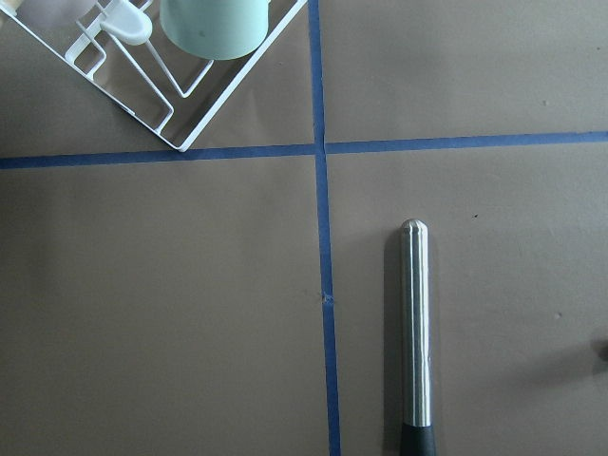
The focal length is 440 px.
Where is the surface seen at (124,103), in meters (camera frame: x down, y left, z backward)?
(-0.112, 0.158, -0.388)

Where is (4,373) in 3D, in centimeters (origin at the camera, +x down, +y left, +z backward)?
(12.3, 25.9, -37.8)

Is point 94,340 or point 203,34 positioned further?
point 94,340

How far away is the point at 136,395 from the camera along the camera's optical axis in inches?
14.97

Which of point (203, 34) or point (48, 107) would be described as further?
point (48, 107)

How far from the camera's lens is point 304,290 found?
0.39m

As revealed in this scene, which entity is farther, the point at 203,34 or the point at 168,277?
the point at 168,277

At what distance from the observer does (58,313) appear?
38.1 centimetres

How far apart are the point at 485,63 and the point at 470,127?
2.39 inches

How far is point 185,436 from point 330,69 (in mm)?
345

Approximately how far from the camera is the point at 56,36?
15.21 inches

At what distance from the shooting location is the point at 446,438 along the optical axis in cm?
38.5

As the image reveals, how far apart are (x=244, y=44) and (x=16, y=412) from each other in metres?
0.36

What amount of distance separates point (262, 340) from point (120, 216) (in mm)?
165

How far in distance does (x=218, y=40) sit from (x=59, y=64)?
192 mm

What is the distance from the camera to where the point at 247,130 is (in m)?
0.39

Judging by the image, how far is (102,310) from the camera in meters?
0.38

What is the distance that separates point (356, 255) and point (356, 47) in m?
0.19

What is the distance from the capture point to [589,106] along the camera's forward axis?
15.68 inches

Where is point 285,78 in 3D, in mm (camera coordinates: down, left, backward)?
(-136, 17, -394)

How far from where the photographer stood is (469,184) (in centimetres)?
39.4
